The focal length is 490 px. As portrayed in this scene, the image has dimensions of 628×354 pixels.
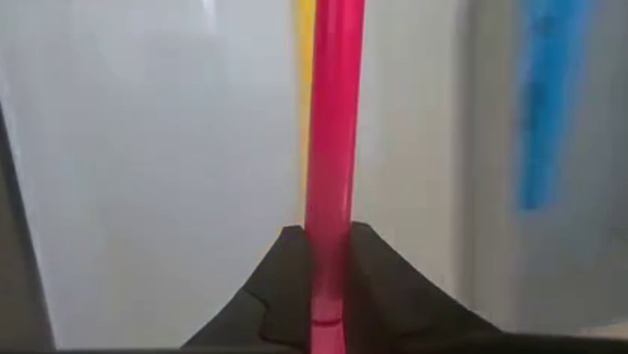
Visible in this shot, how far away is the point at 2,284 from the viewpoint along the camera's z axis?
19.2cm

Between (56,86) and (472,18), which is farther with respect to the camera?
(472,18)

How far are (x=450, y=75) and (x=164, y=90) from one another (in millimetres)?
130

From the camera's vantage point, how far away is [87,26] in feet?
0.580

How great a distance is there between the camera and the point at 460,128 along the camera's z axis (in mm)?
239

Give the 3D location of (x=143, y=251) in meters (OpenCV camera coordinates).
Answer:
(-0.074, 0.032, 0.205)

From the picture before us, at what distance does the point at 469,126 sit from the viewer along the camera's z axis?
0.240 metres

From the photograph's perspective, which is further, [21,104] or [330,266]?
[21,104]

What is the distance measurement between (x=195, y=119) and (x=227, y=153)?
0.020 meters

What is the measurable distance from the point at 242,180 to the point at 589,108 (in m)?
0.184

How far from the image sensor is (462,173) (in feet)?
0.803

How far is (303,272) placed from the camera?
0.081 m

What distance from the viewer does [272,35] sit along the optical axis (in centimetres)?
20.0

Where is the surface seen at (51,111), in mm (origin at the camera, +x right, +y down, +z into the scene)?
(-102, -25, 180)

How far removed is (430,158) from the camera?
0.237 meters

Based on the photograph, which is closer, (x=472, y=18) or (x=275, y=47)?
(x=275, y=47)

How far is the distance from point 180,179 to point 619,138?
0.230 meters

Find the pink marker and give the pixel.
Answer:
(331, 147)
